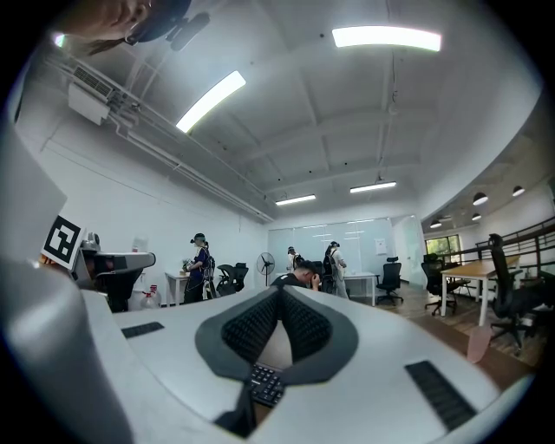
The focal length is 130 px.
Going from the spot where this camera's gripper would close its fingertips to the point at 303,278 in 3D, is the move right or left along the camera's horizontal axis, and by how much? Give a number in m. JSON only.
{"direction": "right", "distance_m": 0.229}

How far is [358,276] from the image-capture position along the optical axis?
2.67 metres

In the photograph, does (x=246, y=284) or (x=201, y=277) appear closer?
(x=201, y=277)

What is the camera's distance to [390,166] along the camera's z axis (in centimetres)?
279.5

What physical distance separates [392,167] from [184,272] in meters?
5.48

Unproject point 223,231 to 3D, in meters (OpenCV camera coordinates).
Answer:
(-1.642, 0.262, 3.583)

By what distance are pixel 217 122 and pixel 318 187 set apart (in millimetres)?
3538

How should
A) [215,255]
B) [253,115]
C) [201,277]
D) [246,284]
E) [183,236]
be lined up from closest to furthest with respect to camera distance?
1. [201,277]
2. [253,115]
3. [183,236]
4. [215,255]
5. [246,284]

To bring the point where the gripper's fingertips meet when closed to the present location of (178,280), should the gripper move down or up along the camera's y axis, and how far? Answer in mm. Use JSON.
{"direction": "down", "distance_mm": 935}

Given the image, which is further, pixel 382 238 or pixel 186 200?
pixel 382 238

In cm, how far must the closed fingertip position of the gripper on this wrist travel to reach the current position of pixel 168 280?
316.7

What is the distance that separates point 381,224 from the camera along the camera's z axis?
11.345ft

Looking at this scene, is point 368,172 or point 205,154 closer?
point 205,154

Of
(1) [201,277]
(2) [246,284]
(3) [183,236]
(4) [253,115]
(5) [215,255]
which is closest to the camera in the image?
(1) [201,277]

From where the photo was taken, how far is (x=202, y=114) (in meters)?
1.24

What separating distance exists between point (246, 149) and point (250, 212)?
7.523 feet

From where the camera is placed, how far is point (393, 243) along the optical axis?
3156 mm

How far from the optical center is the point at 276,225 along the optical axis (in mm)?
5250

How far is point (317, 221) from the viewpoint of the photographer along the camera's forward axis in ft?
14.69

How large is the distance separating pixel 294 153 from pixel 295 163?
403 millimetres

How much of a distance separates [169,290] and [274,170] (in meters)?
4.02

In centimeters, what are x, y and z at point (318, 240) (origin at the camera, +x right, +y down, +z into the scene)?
(128.0, 59.5, 426.7)

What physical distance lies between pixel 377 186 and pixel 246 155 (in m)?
3.40

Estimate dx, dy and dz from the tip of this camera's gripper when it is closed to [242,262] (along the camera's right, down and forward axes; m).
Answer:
(-1.217, 1.217, 3.925)

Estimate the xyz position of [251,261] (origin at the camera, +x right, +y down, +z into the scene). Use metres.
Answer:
(-1.021, 1.342, 4.394)

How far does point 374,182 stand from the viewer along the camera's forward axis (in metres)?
3.74

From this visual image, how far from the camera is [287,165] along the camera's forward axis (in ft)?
11.84
